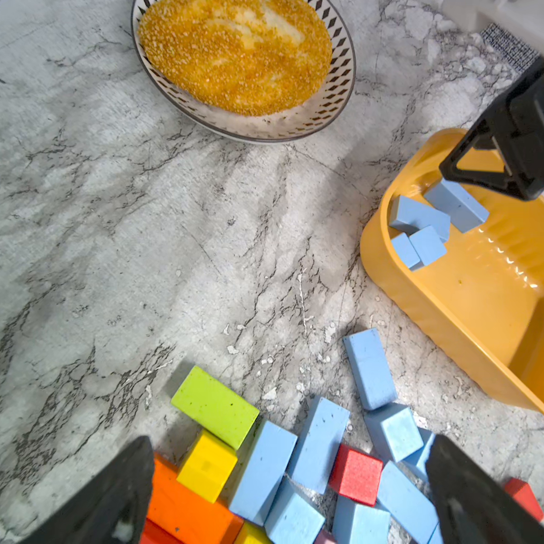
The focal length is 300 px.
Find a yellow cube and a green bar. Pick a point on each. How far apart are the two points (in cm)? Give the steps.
Yellow cube: at (211, 459), depth ≈ 19.9 cm
Green bar: at (202, 399), depth ≈ 21.8 cm
Difference across the image ≈ 3.2 cm
Depth difference = 21.8 - 19.9 = 1.9 cm
Total distance = sqrt(difference across the image^2 + depth difference^2) = sqrt(3.2^2 + 1.9^2) = 3.7 cm
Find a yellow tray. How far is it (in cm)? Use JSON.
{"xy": [519, 303], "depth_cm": 32.3}
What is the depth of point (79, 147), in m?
0.251
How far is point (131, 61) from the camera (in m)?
0.279
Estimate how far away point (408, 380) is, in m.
0.275
